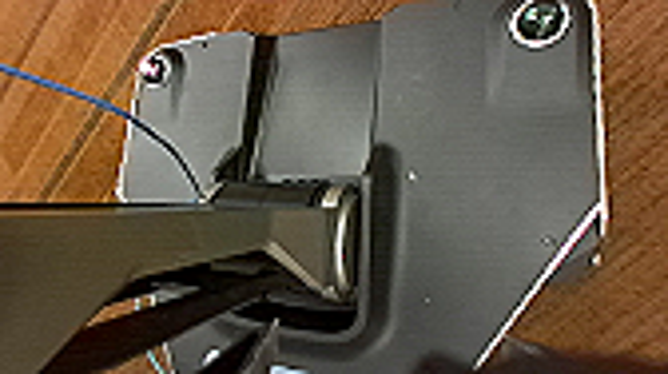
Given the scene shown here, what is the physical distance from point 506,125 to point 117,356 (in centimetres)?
39.4

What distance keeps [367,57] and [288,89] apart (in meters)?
0.126

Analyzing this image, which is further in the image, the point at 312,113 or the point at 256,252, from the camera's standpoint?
the point at 312,113

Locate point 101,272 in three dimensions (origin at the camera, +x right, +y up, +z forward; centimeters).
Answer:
(-9.7, -3.6, 15.0)

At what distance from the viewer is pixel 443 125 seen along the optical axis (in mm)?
410

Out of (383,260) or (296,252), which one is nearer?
(296,252)

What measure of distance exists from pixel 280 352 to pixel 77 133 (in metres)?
0.979

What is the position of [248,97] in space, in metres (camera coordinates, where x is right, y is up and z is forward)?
(-0.122, 0.129, 0.517)

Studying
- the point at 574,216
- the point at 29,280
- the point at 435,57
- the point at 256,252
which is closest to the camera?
the point at 29,280

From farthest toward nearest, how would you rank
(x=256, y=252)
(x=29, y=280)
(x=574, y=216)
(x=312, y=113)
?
(x=312, y=113) → (x=574, y=216) → (x=256, y=252) → (x=29, y=280)

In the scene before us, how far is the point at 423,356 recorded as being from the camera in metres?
0.383

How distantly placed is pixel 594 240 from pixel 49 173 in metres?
1.307

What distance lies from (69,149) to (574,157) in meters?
1.244

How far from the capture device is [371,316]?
1.291ft

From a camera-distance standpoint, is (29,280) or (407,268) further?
(407,268)

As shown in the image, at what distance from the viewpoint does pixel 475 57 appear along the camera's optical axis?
16.12 inches

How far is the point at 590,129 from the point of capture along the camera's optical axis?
0.364 metres

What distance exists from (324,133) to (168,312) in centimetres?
33.9

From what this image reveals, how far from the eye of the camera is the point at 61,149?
1030mm

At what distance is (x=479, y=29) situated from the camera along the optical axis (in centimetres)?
41.1

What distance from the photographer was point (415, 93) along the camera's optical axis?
1.394 feet

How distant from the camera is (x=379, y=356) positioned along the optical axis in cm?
39.8

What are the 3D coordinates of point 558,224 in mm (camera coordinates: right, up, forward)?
(228, -38, 363)
